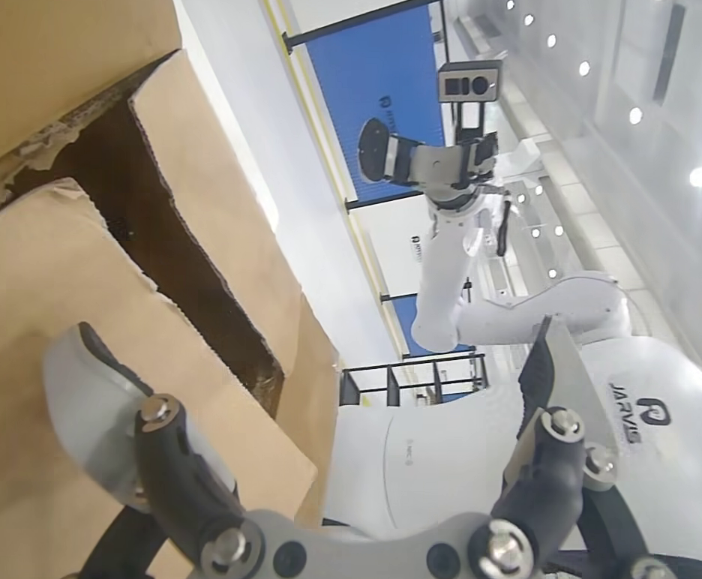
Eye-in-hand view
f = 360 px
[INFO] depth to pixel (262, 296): 0.28 meters.
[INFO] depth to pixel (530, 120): 6.20 meters.
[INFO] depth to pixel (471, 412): 0.51 meters.
